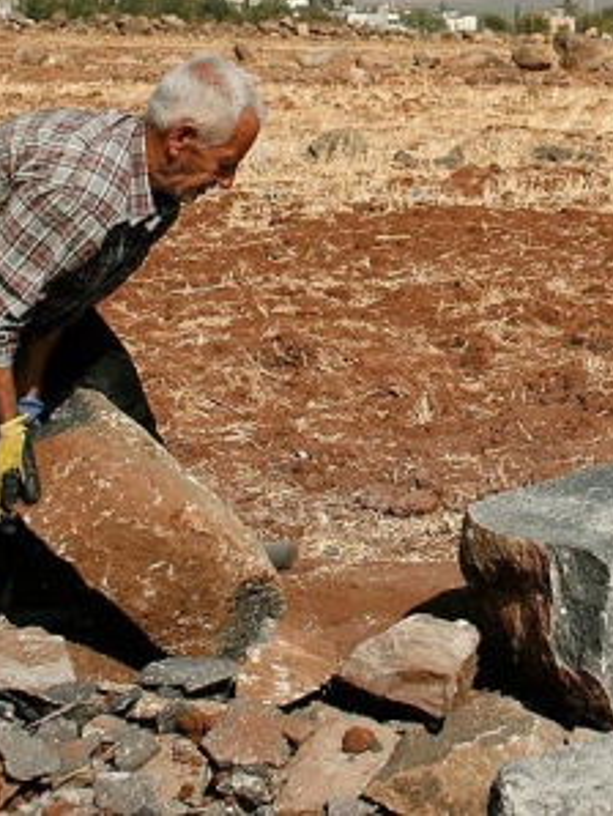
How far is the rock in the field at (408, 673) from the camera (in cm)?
463.7
